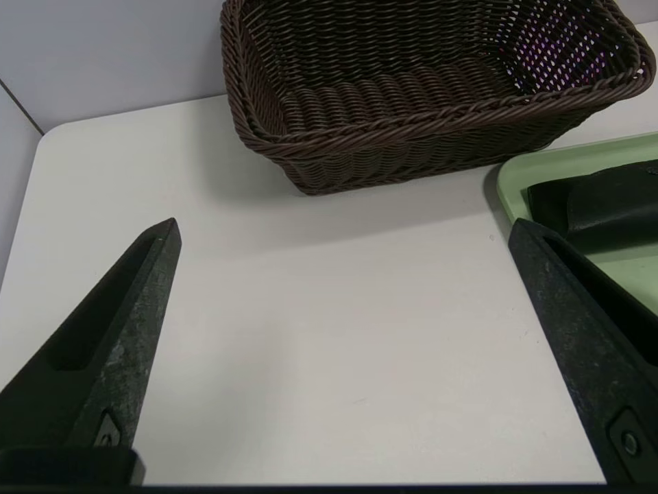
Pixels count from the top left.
Input: Depth-wise, which is further back, pixel (121,385) or pixel (37,126)?
Output: pixel (37,126)
Input: Going by depth from the camera, is pixel (433,37) the nearer one relative to pixel (644,81)?
Output: no
Input: What's the depth of pixel (35,106) in this frame? Report lengths in mm.
Output: about 439 millimetres
